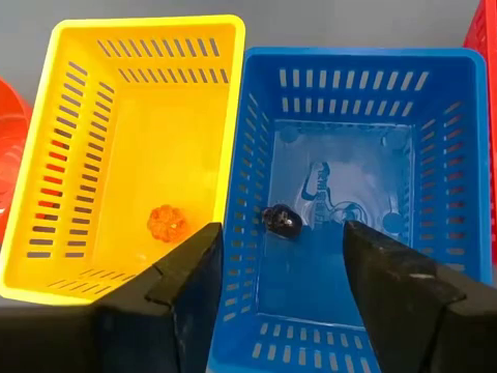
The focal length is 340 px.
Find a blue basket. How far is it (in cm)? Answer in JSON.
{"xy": [362, 130], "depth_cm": 20.9}
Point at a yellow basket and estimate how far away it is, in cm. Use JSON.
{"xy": [128, 150], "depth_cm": 23.2}
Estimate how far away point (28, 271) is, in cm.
17.8
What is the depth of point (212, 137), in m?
0.223
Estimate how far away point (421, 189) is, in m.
0.187
